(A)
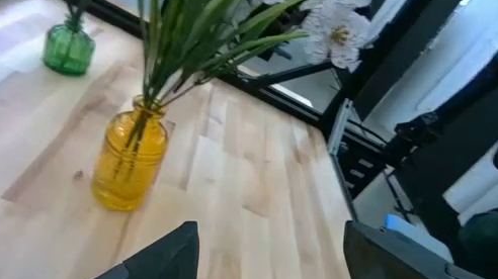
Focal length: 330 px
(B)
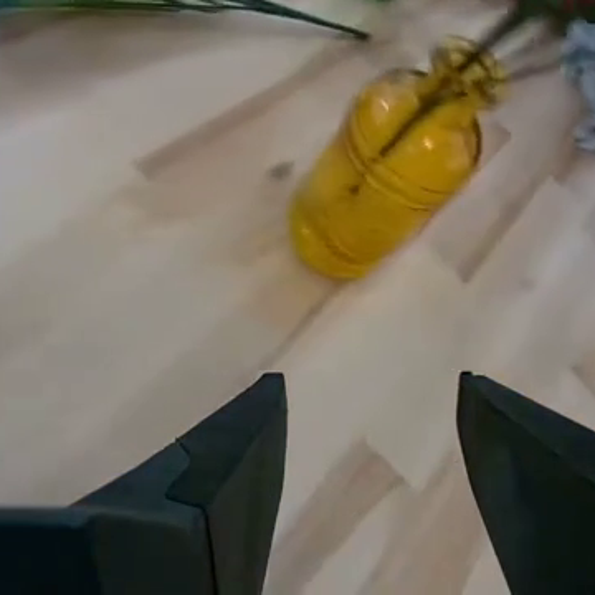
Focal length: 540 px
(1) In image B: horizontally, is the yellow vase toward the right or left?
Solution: Right
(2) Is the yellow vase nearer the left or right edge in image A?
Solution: Left
